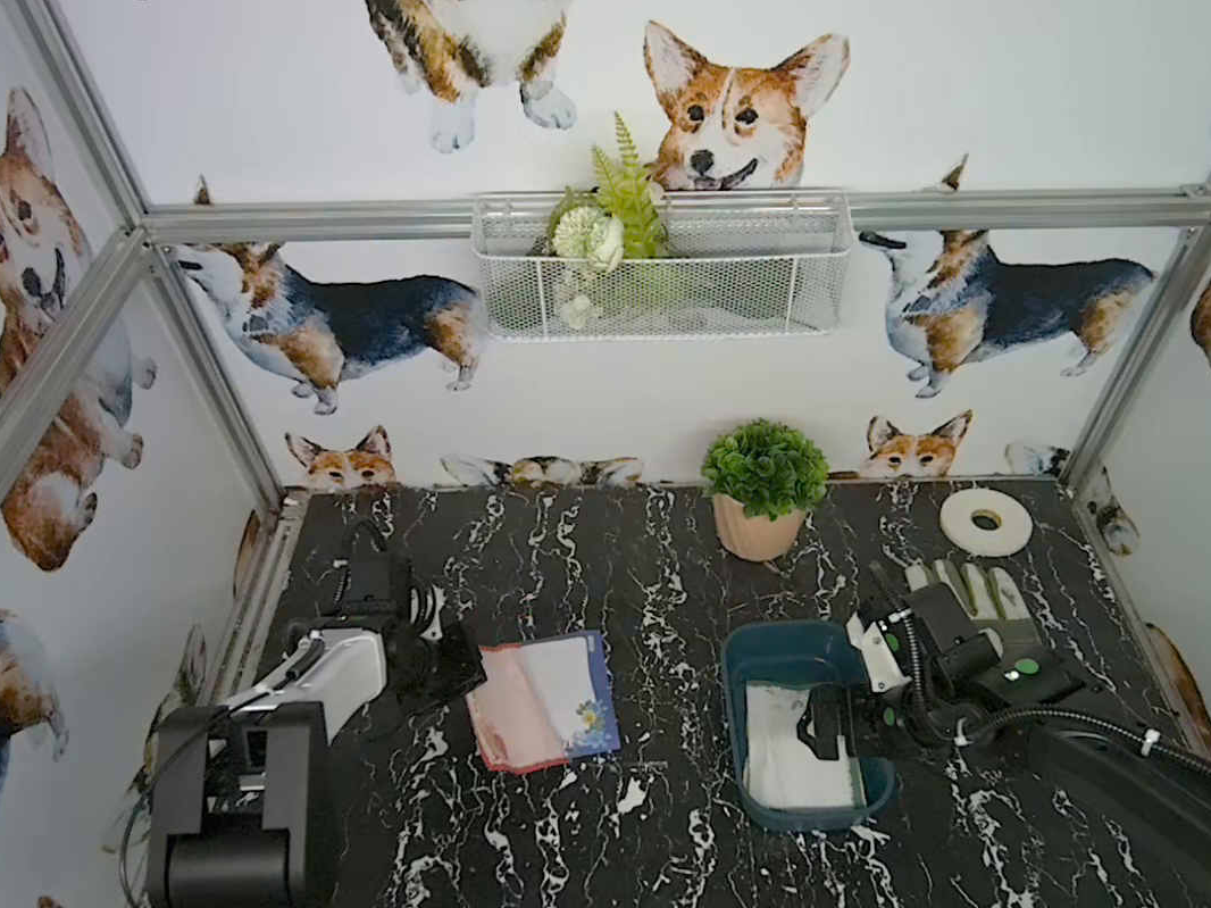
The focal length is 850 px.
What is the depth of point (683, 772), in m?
0.956
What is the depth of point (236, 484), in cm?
120.9
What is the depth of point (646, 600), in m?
1.112
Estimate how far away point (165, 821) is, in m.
0.495
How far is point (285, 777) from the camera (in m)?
0.500
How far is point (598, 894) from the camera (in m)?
0.869
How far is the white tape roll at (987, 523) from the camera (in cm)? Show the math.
Edges: (940, 523), (1034, 523)
True span ≈ 13.2 cm
Apparent span = 1034 - 940 = 94 px
Depth = focal length * true span / apparent span = 850 * 13.2 / 94 = 119.4 cm
